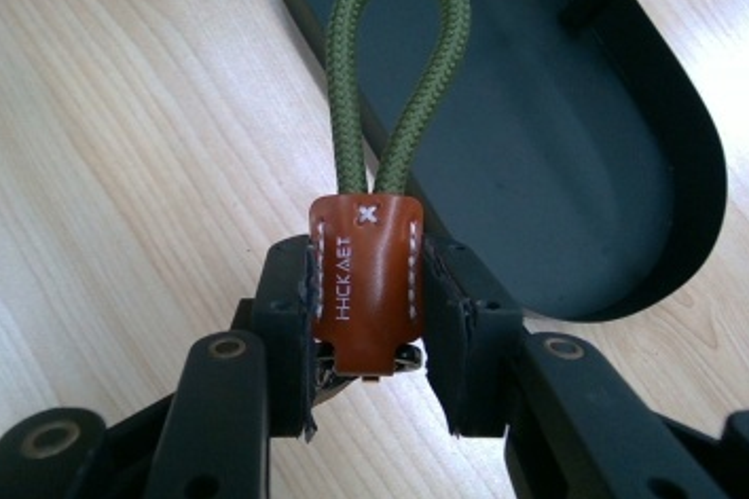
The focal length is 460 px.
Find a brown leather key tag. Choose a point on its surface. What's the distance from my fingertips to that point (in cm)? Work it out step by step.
Where the fingertips would meet: at (363, 273), depth ≈ 11.2 cm
Brown leather key tag: at (362, 225), depth ≈ 9.2 cm
Ahead = object depth - fingertip depth = 9.2 - 11.2 = -2.0 cm
Right of the fingertips ≈ -0.2 cm
Down from the fingertips ≈ -1.1 cm
Straight-line distance = √(ahead² + right² + down²) = √((-2.0)² + (-0.2)² + (-1.1)²) = 2.3 cm
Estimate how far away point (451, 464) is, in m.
0.22
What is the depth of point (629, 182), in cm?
25.1
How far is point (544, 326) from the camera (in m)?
0.24
